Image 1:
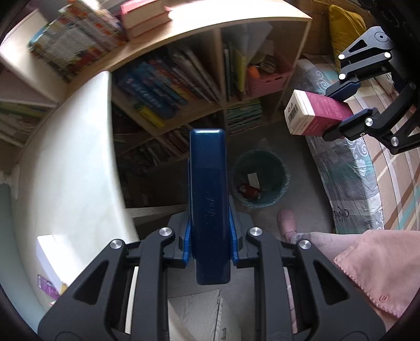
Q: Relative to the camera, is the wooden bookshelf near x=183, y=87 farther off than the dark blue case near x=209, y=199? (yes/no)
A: yes
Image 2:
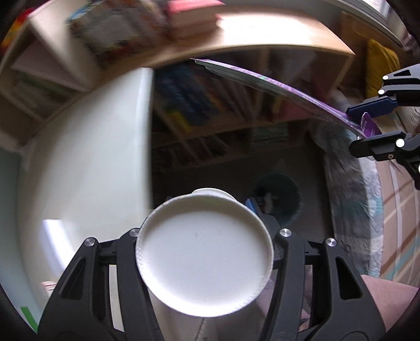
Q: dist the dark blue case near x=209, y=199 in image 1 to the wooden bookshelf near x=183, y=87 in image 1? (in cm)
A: Straight line: 52.5 cm.
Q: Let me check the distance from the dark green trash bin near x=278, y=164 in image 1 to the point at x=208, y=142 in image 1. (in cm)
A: They're about 63.0 cm apart.
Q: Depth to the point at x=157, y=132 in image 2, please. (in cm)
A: Somewhere near 60.2 cm.
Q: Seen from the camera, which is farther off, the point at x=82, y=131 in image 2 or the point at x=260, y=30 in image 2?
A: It's the point at x=260, y=30 in image 2.
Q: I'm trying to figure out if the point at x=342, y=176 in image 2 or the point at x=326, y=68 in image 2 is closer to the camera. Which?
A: Should be the point at x=326, y=68 in image 2.
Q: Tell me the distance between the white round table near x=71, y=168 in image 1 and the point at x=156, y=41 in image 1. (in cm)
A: Estimated: 28.5 cm.
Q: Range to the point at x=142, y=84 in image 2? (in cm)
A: Roughly 24.3 cm.
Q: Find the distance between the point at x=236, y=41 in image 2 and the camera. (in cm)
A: I'd say 26.3 cm.
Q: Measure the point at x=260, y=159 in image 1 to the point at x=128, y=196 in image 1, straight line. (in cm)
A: Around 60.0 cm.
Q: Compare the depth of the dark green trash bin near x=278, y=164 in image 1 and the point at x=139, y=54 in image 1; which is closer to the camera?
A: That's the point at x=139, y=54 in image 1.
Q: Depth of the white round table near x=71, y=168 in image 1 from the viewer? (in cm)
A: It's 18.7 cm away.
